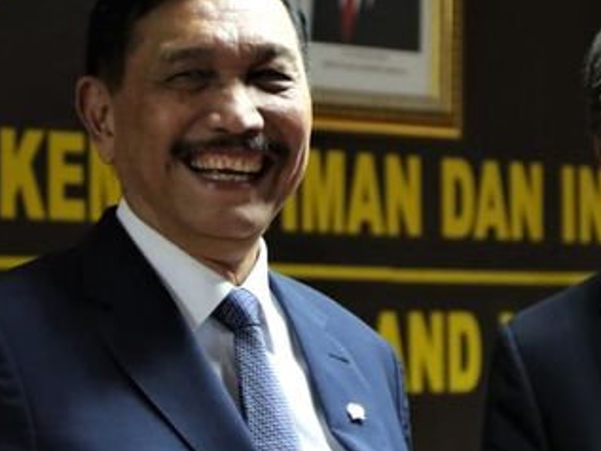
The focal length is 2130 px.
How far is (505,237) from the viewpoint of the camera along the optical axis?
544 cm

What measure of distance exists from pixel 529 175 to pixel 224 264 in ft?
10.9

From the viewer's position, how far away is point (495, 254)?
5.42 metres

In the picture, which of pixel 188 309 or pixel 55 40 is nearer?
pixel 188 309

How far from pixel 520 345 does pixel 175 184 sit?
0.61 metres

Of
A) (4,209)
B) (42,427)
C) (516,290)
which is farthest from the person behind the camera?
(516,290)

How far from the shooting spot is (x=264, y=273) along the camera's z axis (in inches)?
90.7

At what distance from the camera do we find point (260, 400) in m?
2.17

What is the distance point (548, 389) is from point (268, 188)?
21.4 inches

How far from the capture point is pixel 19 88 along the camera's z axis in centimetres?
456

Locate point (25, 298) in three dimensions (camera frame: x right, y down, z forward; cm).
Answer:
(-27, 7, 212)

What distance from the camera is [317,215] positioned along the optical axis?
16.5 feet

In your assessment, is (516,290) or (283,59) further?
(516,290)

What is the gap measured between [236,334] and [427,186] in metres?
3.07

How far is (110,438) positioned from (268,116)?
1.23ft

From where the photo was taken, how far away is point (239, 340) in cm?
222

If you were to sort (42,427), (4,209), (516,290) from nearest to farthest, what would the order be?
(42,427) → (4,209) → (516,290)

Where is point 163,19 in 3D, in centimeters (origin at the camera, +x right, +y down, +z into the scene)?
(-14, -21, 218)

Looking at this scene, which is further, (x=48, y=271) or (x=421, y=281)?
(x=421, y=281)

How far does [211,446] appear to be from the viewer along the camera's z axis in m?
2.08

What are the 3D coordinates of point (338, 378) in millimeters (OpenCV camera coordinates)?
(41, 164, 2296)

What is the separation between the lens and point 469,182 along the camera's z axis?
5.35 metres

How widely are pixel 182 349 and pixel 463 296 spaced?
10.6ft
